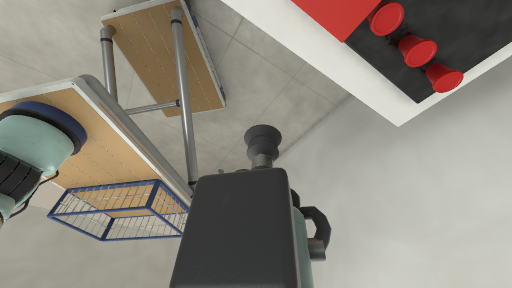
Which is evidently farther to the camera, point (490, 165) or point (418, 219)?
point (418, 219)

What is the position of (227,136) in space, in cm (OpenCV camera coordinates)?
(-27.4, -7.2, 196.5)

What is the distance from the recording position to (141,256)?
3584 millimetres

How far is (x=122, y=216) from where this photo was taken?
992mm

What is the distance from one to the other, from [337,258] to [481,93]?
3.438 ft

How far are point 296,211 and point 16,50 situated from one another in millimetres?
2231

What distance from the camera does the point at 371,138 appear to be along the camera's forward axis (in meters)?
1.279

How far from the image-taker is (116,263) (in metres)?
3.354

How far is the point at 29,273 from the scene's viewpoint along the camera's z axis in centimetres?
281.0

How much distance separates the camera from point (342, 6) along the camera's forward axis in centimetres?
37.1

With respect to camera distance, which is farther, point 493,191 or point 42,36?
point 42,36

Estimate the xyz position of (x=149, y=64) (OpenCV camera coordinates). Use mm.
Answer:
(-680, -508, 1307)

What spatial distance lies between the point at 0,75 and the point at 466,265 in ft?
9.753

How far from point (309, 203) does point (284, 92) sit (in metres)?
0.864

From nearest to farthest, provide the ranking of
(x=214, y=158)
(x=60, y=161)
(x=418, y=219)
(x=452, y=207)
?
(x=60, y=161), (x=452, y=207), (x=418, y=219), (x=214, y=158)

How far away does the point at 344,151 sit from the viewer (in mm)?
1425

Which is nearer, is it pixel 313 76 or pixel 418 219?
pixel 418 219

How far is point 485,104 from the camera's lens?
0.863 m

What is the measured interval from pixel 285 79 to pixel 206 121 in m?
0.785

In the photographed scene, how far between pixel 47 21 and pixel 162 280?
12.759 feet

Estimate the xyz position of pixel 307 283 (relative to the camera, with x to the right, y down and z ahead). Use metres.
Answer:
(0.018, 0.048, 0.070)

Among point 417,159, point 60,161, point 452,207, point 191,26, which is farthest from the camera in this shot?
point 191,26

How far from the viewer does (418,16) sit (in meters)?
0.440
